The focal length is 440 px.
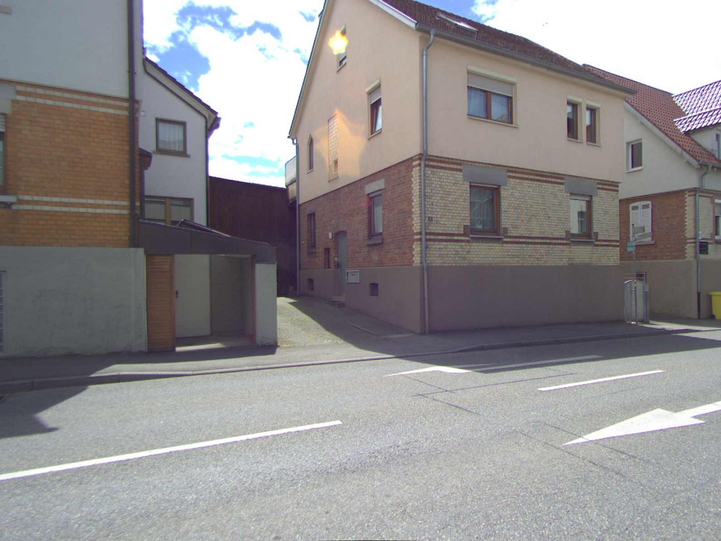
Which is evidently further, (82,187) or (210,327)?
(210,327)

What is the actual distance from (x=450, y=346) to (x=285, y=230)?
42.7ft

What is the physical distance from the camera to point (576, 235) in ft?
47.1

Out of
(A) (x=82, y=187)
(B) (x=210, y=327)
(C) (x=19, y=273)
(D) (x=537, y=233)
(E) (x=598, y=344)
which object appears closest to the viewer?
(C) (x=19, y=273)

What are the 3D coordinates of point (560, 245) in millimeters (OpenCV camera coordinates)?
(6357, -765, 13936)

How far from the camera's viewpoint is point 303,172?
18.4m

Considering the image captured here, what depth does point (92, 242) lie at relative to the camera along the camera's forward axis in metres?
8.01

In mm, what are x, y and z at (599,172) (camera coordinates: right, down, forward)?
(8079, -3162, 14788)

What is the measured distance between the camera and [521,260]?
13.1 meters

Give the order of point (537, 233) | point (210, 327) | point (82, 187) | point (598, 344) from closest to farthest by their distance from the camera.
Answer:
point (82, 187) < point (598, 344) < point (210, 327) < point (537, 233)

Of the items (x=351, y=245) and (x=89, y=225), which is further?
(x=351, y=245)

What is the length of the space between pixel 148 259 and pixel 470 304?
800 centimetres

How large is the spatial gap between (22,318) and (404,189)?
28.0ft

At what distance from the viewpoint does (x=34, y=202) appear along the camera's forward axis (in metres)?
7.73

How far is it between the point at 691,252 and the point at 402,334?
14392mm

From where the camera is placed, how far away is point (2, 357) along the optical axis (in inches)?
284

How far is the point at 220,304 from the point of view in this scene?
11.1 metres

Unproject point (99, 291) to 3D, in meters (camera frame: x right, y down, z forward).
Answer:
(-4.68, 0.37, 8.08)

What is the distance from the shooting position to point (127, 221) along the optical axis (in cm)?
821

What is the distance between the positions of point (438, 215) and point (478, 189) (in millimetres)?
2043

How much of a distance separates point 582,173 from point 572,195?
783 mm

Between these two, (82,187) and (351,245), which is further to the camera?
(351,245)

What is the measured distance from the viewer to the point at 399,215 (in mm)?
12121
